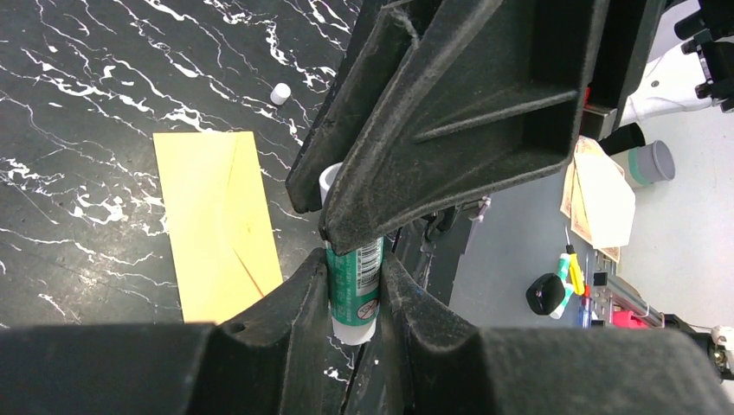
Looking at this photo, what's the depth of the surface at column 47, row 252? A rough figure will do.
roughly 331 mm
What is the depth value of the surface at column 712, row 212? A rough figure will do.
roughly 2073 mm
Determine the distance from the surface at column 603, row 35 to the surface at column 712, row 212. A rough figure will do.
roughly 2736 mm
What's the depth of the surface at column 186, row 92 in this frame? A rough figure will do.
roughly 428 mm
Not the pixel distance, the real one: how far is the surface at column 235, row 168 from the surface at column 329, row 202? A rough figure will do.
roughly 364 mm
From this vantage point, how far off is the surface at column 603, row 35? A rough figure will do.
roughly 111 mm
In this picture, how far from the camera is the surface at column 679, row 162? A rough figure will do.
roughly 2328 mm
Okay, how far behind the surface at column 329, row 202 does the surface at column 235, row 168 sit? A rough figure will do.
roughly 334 mm
